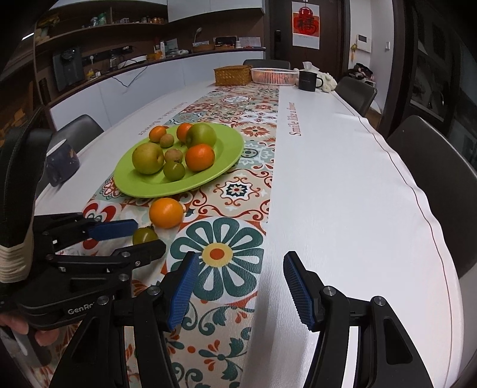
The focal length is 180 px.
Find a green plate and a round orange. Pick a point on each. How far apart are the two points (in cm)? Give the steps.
Green plate: pixel (131, 182), depth ≈ 23.2 cm
Round orange: pixel (166, 212), depth ≈ 17.7 cm
Offset in the image plane ≈ 9.2 cm
Depth offset = 23.2 - 17.7 = 5.5 cm
Straight-line distance = √(offset in the image plane² + depth offset²) = √(9.2² + 5.5²) = 10.7 cm
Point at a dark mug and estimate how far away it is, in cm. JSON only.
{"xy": [307, 80], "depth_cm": 66.2}
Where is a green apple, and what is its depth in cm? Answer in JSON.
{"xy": [148, 156], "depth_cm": 23.0}
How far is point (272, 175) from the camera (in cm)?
25.0
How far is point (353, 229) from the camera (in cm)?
18.2
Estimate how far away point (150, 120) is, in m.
0.475
